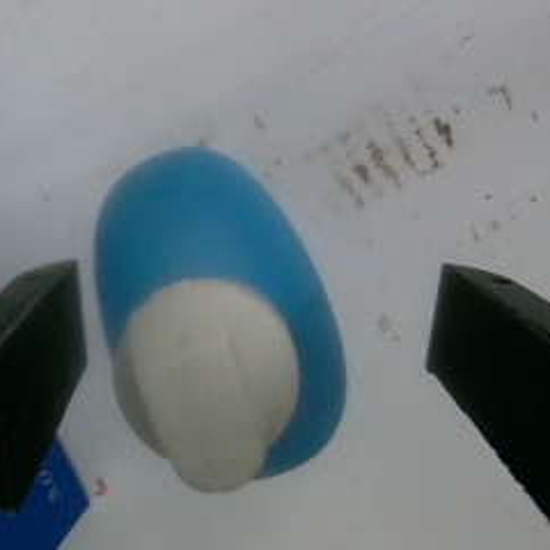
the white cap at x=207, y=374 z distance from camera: 7.7 cm
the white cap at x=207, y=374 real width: 3.2 cm
